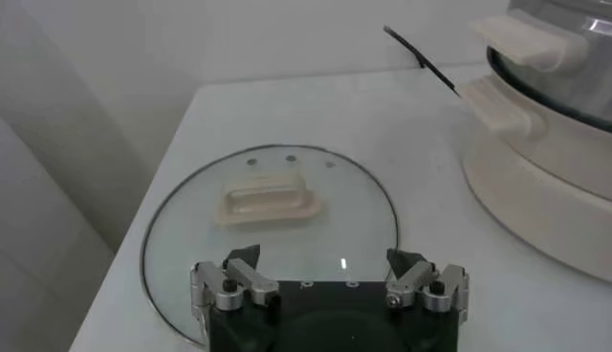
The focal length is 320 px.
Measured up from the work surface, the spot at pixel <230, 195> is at 55 millimeters.
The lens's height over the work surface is 287 millimeters.
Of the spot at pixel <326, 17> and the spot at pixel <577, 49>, the spot at pixel <326, 17> is lower.
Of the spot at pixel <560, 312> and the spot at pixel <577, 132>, the spot at pixel <560, 312> is lower.
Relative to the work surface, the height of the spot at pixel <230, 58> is 49 millimeters.
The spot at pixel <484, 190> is 23 millimeters above the work surface.
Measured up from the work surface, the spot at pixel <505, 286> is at 0 millimeters.
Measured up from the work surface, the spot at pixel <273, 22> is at 106 millimeters.
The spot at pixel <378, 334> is 171 millimeters above the work surface.
